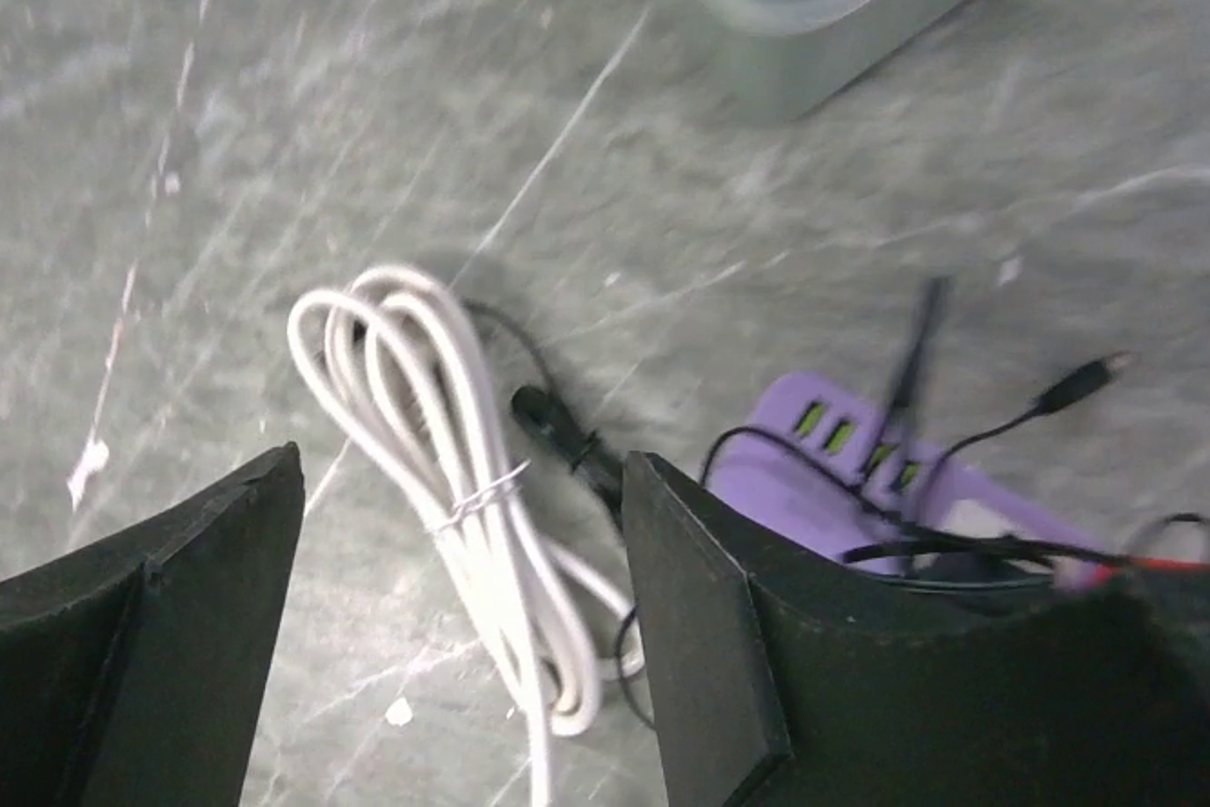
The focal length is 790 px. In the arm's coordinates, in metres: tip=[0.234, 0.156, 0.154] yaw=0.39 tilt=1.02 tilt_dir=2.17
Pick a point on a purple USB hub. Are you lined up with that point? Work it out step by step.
Purple USB hub: pixel (809, 411)
Where the gripper would land if lowered vertically: (596, 462)
Gap right in the image ≈ 0.068 m
Gap up in the image ≈ 0.016 m
Image right, in the arm's axes = (cos(yaw), sin(yaw)) = (cos(0.39), sin(0.39)) = (0.925, 0.380)
Image up, in the arm's axes = (-sin(yaw), cos(yaw)) = (-0.380, 0.925)
Move = gap right · image right + gap up · image up = 0.068 · (0.925, 0.380) + 0.016 · (-0.380, 0.925) = (0.057, 0.041) m
Target = tip + move = (0.234, 0.156) + (0.057, 0.041) = (0.291, 0.197) m
Distance to move = √(0.057² + 0.041²) = 0.070 m
Lined up (within 0.02 m)? 0.070 ≥ 0.02, so no
